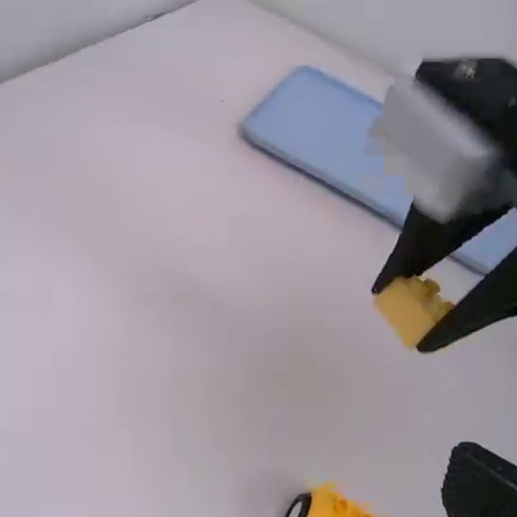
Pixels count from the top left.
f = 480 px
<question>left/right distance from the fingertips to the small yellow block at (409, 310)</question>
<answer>It comes to 9.3 centimetres right.</answer>
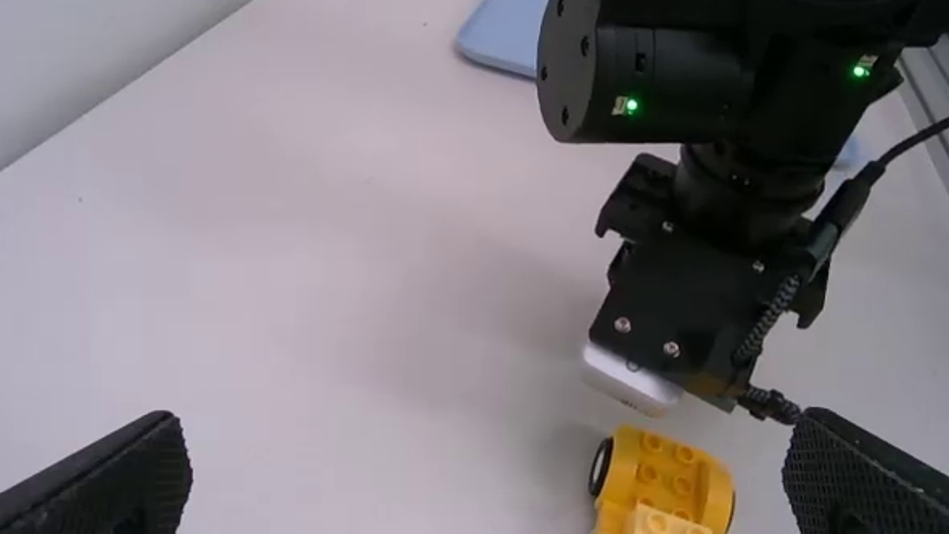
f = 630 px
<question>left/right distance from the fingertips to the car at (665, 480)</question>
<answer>It comes to 8.0 centimetres right.</answer>
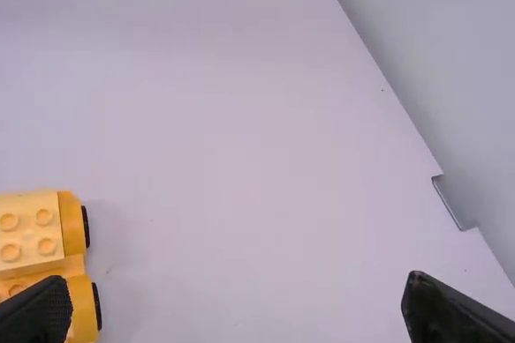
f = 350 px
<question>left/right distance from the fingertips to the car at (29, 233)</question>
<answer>It comes to 10.6 centimetres left.</answer>
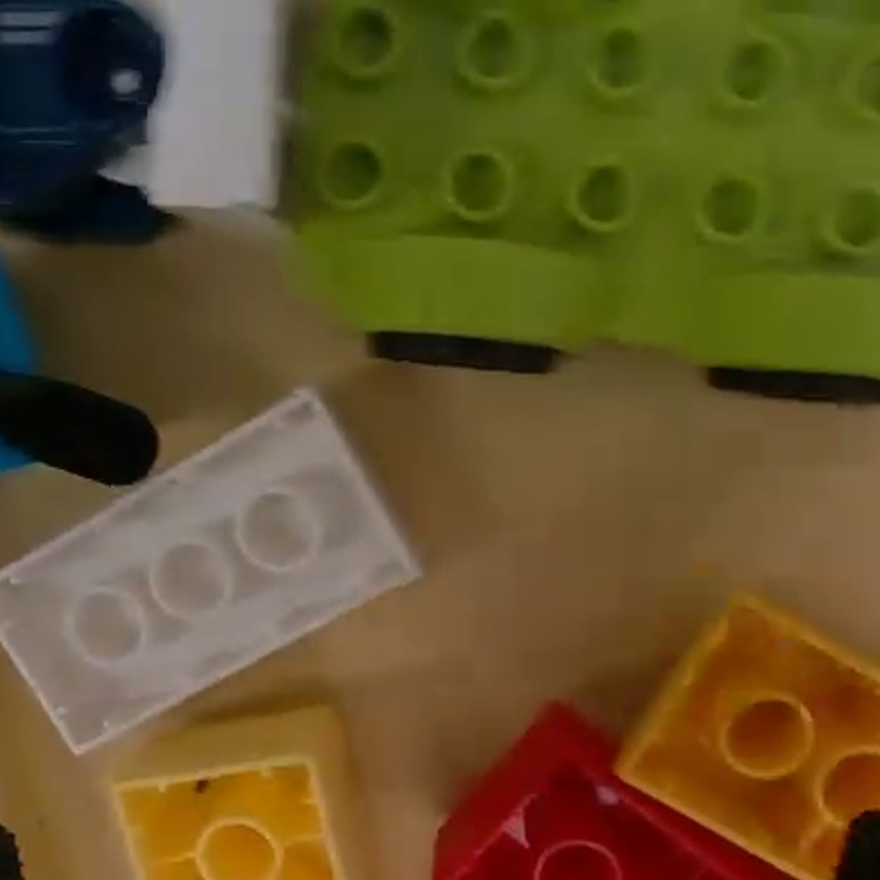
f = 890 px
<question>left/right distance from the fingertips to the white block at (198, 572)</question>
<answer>It comes to 3.7 centimetres left.</answer>
